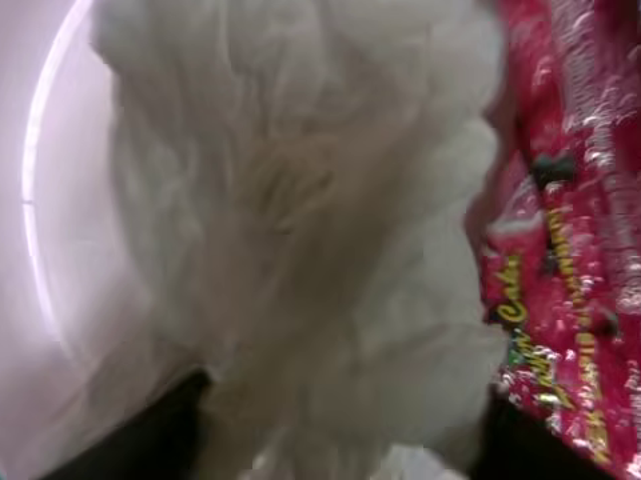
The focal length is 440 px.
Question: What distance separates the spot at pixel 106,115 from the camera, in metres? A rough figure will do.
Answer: About 0.10m

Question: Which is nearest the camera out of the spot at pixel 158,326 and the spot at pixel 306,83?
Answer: The spot at pixel 306,83

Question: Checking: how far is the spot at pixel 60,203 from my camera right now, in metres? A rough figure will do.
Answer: About 0.10m

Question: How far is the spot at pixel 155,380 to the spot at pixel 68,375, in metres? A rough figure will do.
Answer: About 0.02m

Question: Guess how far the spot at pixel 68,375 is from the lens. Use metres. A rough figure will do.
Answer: About 0.11m

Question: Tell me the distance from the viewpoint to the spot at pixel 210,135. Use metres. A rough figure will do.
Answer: About 0.09m

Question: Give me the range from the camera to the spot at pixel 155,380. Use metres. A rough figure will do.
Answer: About 0.10m

